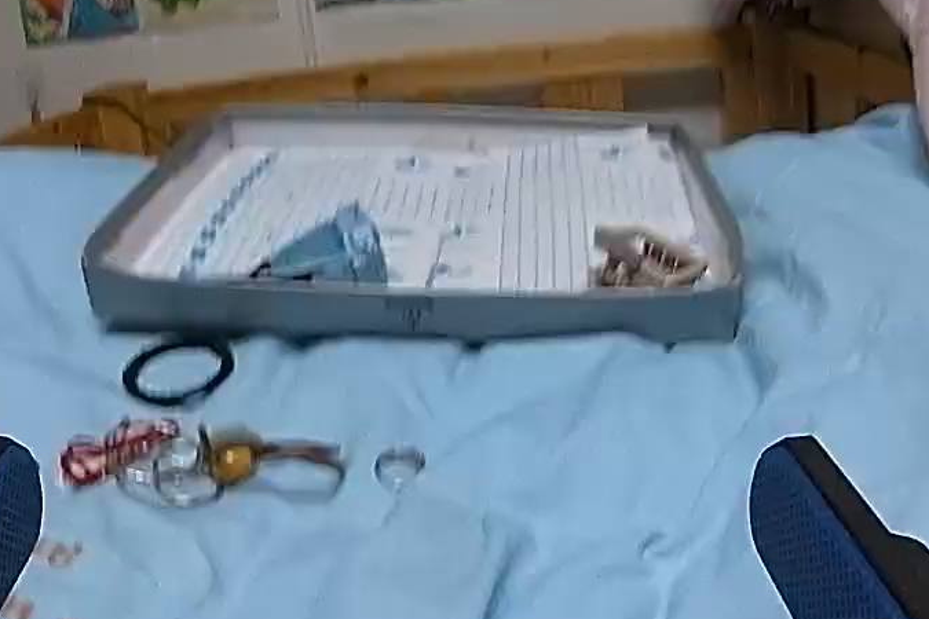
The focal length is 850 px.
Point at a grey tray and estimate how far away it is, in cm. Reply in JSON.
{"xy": [421, 308], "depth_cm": 40.4}
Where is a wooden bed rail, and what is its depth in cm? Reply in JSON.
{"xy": [452, 73], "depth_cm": 126.3}
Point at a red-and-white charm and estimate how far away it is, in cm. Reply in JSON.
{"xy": [109, 454], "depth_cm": 35.5}
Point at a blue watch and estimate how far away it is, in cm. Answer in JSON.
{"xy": [332, 245], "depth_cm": 44.8}
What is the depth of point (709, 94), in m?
1.210
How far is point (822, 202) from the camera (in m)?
0.435
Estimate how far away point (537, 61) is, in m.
1.233
